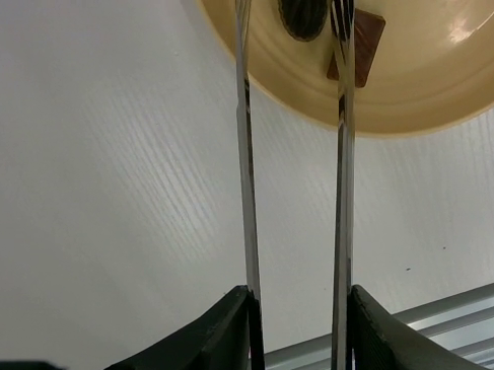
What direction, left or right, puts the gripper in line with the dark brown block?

It's right for the dark brown block.

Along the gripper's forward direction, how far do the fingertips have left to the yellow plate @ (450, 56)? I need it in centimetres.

Approximately 13.1 cm.

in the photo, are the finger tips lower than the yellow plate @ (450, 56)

Yes.

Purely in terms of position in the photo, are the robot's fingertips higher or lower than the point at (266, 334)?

In the photo, the robot's fingertips appear higher than the point at (266, 334).

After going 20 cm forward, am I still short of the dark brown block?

No

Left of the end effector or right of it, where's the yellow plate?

Right, as far as I can tell.

